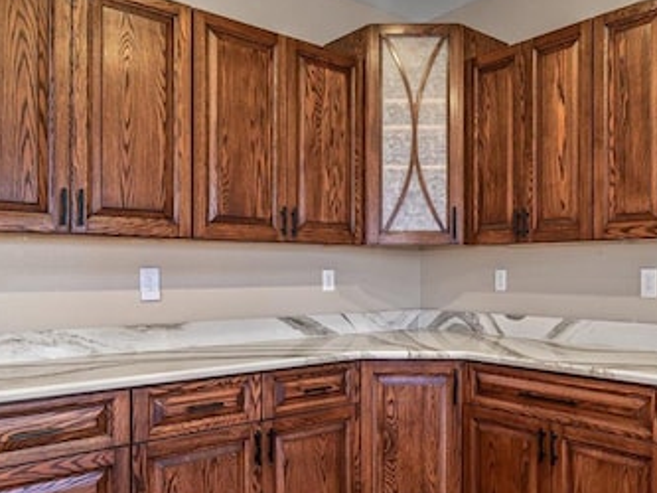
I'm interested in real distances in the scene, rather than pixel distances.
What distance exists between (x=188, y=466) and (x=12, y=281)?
97 cm

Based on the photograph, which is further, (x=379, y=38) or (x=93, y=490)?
(x=379, y=38)

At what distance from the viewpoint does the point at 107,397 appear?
2063 millimetres

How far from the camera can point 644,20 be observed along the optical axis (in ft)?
7.48

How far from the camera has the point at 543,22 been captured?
3076 millimetres

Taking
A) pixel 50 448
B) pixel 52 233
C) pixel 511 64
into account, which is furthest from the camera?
pixel 511 64

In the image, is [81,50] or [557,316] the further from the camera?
[557,316]

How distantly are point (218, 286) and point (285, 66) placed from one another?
1.03m

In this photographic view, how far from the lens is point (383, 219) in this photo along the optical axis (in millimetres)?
3014

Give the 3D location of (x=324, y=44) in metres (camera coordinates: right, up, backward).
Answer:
(0.00, 1.06, -3.43)

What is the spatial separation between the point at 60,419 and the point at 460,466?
1.51m

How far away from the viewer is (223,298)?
118 inches

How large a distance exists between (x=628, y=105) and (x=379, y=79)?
1.18 m

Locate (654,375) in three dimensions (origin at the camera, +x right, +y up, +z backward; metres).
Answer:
(1.04, -0.41, -1.86)

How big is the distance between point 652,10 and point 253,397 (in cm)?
206

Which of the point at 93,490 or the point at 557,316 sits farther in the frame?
the point at 557,316

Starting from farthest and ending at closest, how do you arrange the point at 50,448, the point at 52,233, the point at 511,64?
the point at 511,64 > the point at 52,233 > the point at 50,448

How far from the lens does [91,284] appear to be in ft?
8.82

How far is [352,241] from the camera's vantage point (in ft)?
9.89

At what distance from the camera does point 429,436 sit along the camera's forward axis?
2585mm

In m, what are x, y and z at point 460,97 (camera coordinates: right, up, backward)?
(0.64, 0.70, -2.97)

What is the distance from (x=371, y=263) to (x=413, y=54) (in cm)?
112

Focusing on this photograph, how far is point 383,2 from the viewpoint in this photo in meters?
3.61
